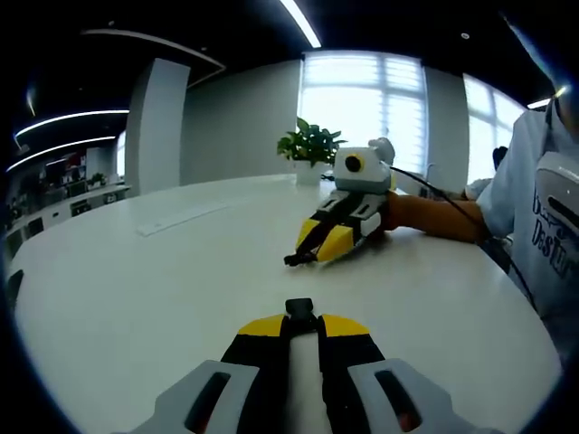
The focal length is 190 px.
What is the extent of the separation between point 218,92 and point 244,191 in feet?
10.814

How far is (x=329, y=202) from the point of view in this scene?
0.256 metres

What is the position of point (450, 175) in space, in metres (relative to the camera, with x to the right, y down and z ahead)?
(1.936, -0.671, 1.805)

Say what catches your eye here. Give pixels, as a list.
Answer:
- white counter (136, 288)

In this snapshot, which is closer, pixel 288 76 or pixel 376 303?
pixel 376 303

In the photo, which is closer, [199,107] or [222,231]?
[222,231]

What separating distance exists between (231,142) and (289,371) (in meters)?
3.270

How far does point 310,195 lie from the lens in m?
0.641

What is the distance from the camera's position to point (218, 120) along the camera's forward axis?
9.073 ft

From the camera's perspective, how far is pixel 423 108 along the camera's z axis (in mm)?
1736

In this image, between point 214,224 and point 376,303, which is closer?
point 376,303

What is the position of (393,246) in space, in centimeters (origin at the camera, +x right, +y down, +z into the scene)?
(14.1, 2.6, 25.7)

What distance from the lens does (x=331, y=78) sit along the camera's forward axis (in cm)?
204.2

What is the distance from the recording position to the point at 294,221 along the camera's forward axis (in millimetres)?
353

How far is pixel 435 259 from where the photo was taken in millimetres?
216

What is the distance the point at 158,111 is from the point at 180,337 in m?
3.407

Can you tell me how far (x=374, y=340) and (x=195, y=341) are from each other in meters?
0.117

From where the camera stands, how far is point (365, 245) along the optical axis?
0.259 meters
